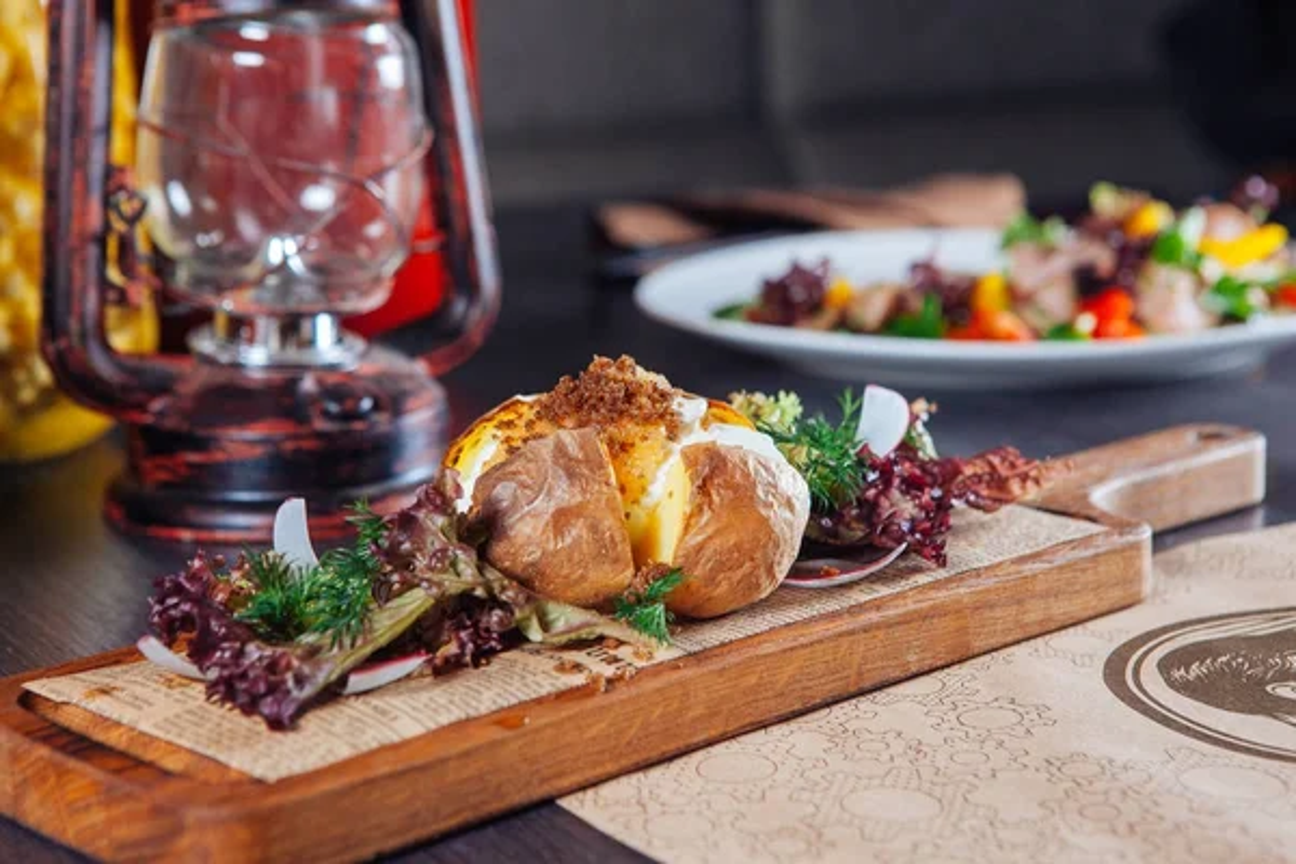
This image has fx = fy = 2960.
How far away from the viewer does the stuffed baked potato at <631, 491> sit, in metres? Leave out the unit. 0.818
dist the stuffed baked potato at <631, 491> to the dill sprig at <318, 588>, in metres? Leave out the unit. 0.092
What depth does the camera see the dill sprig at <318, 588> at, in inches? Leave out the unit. 31.1
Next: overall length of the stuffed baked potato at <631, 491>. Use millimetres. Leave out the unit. 100
